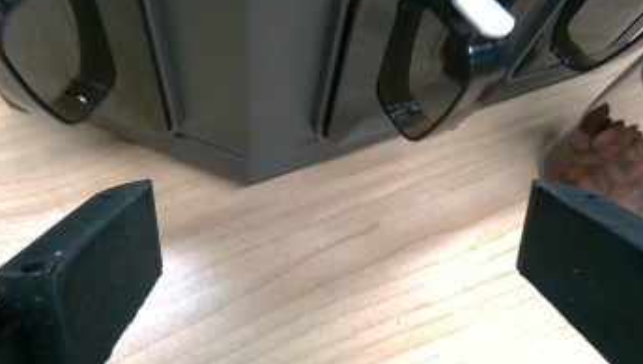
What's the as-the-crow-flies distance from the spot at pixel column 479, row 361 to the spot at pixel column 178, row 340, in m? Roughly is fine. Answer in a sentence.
Between the spot at pixel column 479, row 361 and the spot at pixel column 178, row 340, the distance is 0.13 meters.
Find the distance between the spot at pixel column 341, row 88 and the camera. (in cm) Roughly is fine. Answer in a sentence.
The distance between the lens and the spot at pixel column 341, row 88 is 14 centimeters.
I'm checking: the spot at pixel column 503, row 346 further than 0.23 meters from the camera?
Nope
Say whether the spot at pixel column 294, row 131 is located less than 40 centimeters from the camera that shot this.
Yep
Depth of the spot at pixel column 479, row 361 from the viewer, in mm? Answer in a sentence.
The distance from the camera to the spot at pixel column 479, row 361 is 175 millimeters.
